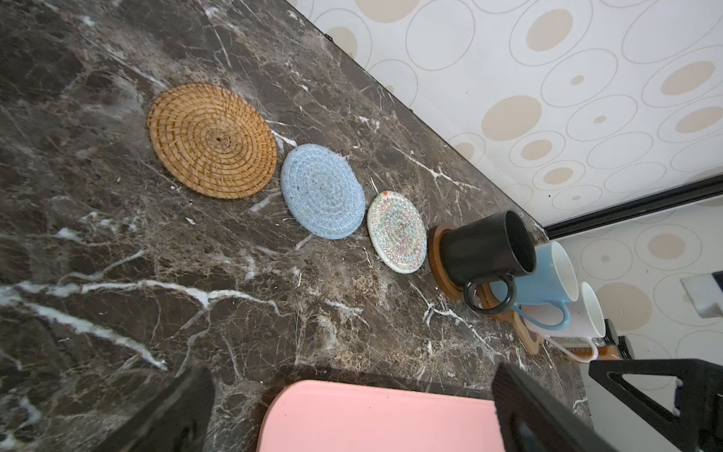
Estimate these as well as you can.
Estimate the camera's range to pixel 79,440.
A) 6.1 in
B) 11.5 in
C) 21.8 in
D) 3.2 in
A
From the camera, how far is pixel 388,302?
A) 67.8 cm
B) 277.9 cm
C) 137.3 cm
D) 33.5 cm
D
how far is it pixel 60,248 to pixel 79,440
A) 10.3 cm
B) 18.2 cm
A
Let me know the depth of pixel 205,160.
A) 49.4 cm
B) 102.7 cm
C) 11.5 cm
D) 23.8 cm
D
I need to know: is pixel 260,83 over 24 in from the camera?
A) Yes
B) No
B
